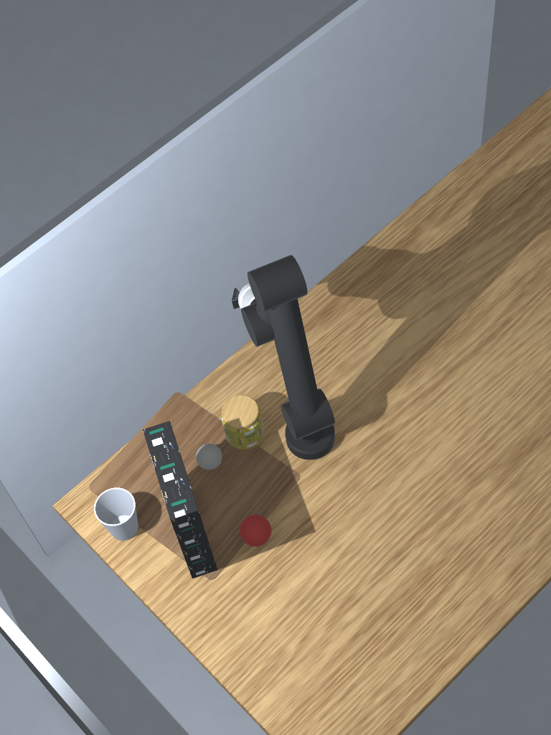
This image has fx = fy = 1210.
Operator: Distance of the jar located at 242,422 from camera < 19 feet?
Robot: yes
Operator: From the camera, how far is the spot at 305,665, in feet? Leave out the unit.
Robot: 7.9
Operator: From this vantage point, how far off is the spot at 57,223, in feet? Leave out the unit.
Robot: 13.5
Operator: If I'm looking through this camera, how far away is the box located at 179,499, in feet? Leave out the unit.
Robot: 7.5
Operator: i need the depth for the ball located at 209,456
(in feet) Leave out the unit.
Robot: 8.5
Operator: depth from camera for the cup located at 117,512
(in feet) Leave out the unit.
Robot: 8.5
